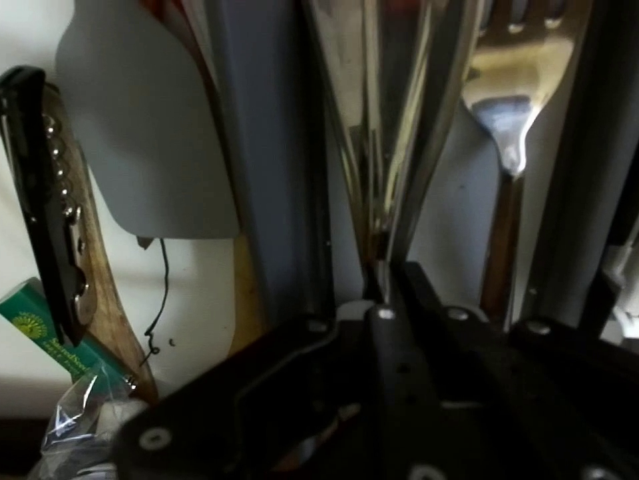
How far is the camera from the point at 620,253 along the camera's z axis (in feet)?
0.610

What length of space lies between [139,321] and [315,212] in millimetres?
122

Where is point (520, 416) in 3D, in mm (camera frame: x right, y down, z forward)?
(34, 30, 85)

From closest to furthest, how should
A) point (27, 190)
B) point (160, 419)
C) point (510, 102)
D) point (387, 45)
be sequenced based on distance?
point (160, 419) < point (387, 45) < point (510, 102) < point (27, 190)

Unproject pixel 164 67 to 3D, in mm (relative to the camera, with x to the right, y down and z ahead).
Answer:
(-53, -58, 164)

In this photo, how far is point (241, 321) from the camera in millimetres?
232

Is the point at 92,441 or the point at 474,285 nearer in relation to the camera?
the point at 474,285

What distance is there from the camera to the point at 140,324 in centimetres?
25.2

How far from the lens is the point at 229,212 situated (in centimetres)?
19.2

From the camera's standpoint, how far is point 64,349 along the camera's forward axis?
241 millimetres

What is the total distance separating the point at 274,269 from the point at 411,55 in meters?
0.079

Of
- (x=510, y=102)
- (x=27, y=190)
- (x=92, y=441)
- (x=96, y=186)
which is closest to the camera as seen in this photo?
(x=510, y=102)

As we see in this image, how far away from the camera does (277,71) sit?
0.480 ft

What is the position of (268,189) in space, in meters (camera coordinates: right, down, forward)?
(-0.016, -0.016, 0.154)

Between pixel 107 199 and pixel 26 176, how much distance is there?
2.9 cm

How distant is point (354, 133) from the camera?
0.145 metres

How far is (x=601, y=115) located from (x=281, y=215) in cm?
10.8

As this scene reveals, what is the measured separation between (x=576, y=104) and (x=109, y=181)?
0.563ft

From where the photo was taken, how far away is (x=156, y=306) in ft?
0.804

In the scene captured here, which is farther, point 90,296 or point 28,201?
point 90,296

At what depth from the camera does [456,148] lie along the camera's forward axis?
0.178m

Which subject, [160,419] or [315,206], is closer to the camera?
[160,419]

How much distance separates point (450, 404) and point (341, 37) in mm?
100
